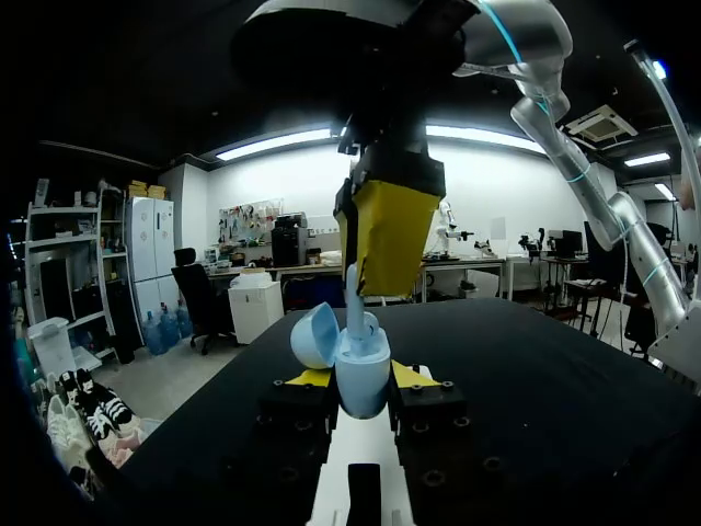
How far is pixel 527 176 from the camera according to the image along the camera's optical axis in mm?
2852

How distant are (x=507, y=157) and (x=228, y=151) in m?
4.25

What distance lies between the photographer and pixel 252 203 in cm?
309.2

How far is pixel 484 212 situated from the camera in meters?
2.94

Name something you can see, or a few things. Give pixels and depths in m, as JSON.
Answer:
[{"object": "light blue earbud case", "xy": [364, 379], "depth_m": 0.082}]

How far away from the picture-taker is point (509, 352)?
0.32 m

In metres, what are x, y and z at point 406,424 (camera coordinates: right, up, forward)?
(0.013, -0.047, 0.062)

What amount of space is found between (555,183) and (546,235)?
3.453 feet

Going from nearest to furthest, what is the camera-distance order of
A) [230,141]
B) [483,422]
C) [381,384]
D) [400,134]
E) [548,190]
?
1. [400,134]
2. [381,384]
3. [483,422]
4. [230,141]
5. [548,190]

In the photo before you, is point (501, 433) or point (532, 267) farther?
point (532, 267)

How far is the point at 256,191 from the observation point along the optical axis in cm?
308.1

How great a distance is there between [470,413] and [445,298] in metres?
2.76

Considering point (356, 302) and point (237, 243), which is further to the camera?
point (237, 243)

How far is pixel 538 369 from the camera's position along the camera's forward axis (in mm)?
252

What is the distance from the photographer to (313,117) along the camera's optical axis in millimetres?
2570

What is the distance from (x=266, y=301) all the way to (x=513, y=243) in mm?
3366

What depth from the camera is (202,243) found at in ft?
9.99

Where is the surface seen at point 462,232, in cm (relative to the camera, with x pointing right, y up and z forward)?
(111.3, 50.0, 248.8)
